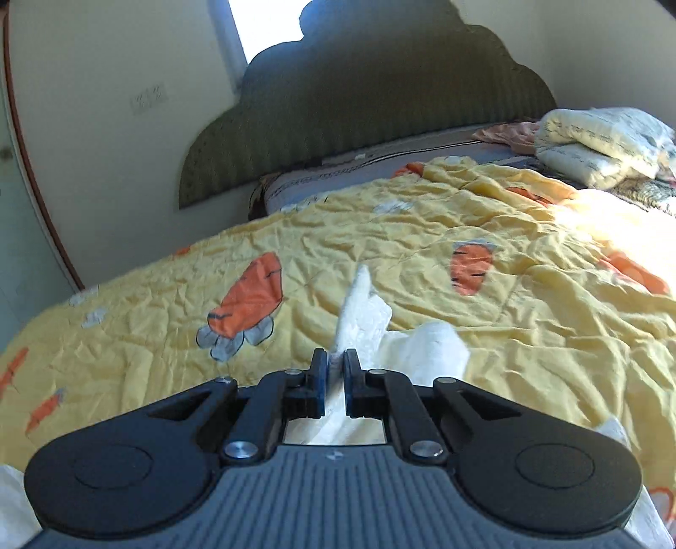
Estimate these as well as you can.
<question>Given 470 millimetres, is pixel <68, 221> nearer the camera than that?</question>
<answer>No</answer>
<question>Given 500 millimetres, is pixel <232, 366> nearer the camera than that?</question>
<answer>Yes</answer>
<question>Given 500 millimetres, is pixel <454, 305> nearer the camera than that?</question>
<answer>Yes</answer>
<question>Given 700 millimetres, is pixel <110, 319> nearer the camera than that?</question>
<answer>Yes</answer>
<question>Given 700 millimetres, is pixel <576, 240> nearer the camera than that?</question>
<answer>Yes</answer>
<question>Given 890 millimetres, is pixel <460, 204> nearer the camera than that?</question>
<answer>Yes</answer>
